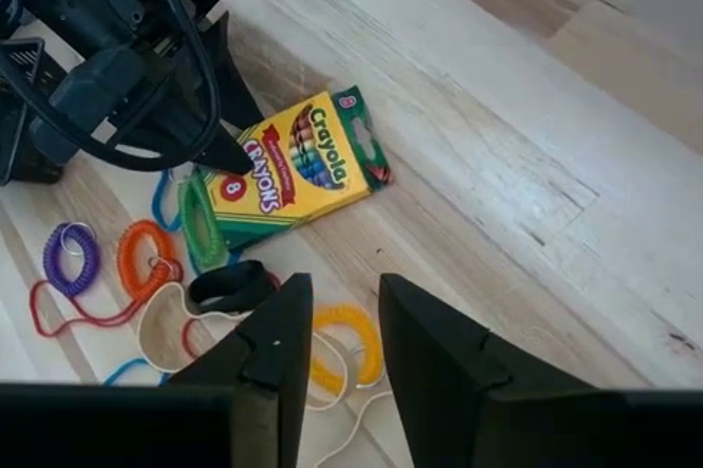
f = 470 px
the yellow-and-green crayon box near (312, 147) longest visible dimension:
10.9 cm
